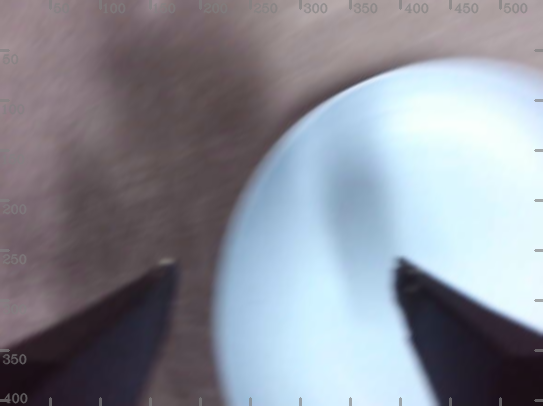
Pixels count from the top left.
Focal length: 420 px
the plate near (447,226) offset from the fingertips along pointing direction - 8 centimeters
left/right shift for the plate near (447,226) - right 8 centimeters
